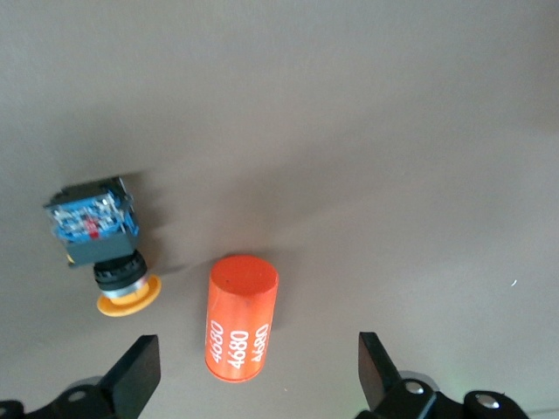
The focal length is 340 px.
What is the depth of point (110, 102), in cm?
18.0
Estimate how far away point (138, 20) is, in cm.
16.6
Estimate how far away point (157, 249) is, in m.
0.228
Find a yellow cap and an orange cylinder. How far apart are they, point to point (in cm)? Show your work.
Yellow cap: pixel (128, 305), depth ≈ 20.5 cm
Orange cylinder: pixel (243, 281), depth ≈ 21.8 cm
Offset in the image plane ≈ 6.9 cm
Depth offset = 21.8 − 20.5 = 1.3 cm
Total distance = √(offset in the image plane² + depth offset²) = √(6.9² + 1.3²) = 7.0 cm
